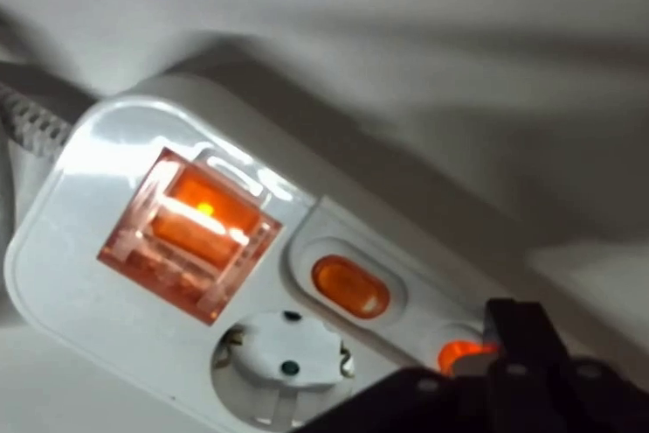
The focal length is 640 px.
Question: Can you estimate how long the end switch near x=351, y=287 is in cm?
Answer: 2.2 centimeters

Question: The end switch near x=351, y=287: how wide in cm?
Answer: 1.2 centimeters

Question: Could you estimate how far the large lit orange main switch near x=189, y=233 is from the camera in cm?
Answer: 15.9 centimeters

